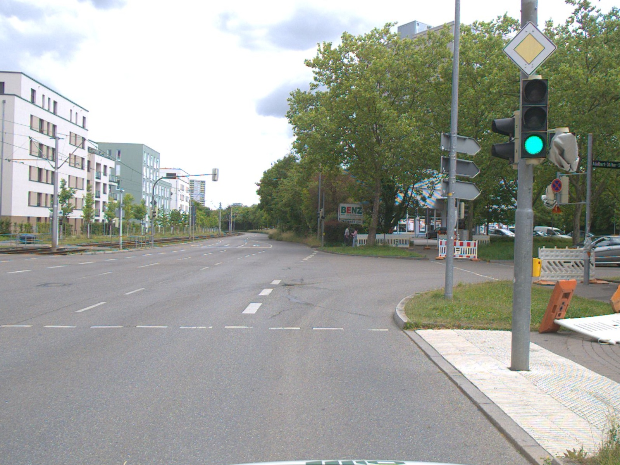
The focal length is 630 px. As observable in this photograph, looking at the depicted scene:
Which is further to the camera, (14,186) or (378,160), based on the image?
(14,186)

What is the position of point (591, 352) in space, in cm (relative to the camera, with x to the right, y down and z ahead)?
(366, 149, 807)

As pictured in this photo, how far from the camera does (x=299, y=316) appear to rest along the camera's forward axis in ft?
36.7

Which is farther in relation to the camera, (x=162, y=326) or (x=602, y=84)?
(x=602, y=84)

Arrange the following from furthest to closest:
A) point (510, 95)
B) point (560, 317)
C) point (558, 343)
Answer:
point (510, 95) → point (560, 317) → point (558, 343)

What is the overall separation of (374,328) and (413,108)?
35992 millimetres

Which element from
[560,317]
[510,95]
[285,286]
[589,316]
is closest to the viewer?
[560,317]

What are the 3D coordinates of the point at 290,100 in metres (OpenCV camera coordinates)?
(-1.31, -8.61, 42.79)

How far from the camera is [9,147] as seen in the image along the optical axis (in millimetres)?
69709

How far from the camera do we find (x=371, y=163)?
48.9 metres

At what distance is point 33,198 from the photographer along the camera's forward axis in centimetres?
7540

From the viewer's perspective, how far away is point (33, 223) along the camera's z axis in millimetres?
75458

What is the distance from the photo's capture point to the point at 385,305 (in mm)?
12905

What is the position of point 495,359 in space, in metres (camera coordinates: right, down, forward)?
(2.21, 1.43, 7.40)

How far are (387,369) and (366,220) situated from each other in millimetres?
45905

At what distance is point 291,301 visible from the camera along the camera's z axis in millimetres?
13417

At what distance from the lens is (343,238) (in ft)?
173

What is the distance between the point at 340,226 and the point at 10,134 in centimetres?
4085

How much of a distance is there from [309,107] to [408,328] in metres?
37.4

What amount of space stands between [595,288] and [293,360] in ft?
41.7

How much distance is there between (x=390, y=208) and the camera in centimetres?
5258

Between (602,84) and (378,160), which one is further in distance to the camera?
(378,160)

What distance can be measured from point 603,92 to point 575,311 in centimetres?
2196
